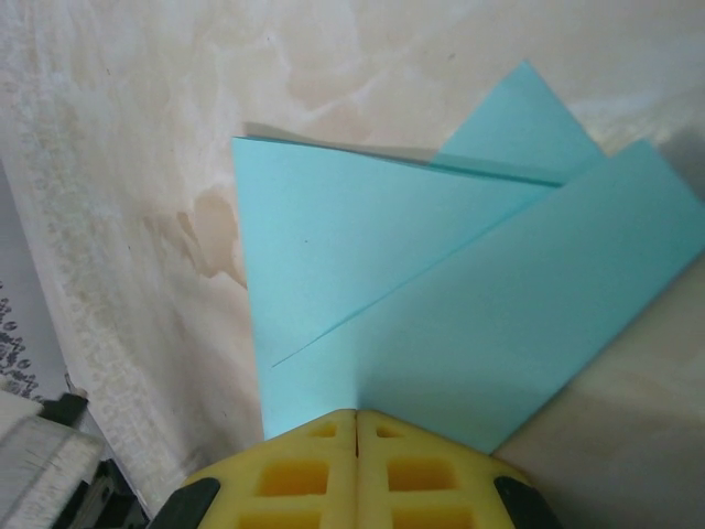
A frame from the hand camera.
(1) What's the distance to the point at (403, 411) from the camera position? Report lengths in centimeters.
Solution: 8.3
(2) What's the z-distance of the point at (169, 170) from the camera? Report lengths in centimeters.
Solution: 13.6
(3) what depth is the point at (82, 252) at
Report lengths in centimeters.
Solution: 28.2
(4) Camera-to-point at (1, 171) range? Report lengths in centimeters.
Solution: 50.4
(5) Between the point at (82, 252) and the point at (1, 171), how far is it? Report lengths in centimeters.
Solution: 34.0
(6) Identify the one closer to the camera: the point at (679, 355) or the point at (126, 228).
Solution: point at (679, 355)
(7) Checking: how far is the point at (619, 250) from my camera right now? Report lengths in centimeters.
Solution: 4.8
